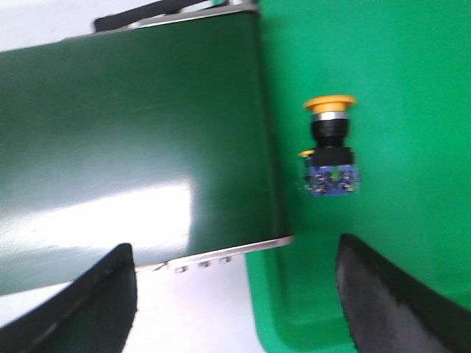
fingertips to the green tray at (398, 55) - 27.1 cm
